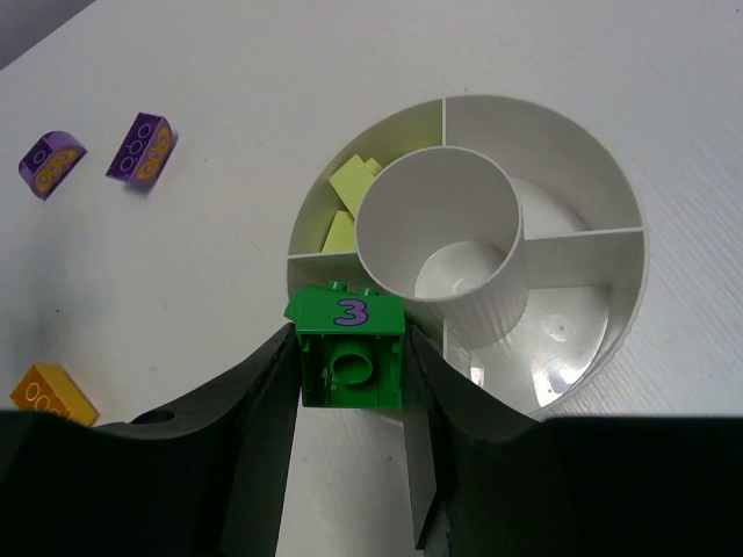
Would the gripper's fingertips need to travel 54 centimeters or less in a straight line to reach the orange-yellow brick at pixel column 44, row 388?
yep
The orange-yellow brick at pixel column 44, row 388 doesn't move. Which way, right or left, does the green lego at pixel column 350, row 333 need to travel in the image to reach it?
left
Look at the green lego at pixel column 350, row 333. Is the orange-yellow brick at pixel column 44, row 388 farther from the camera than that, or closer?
farther
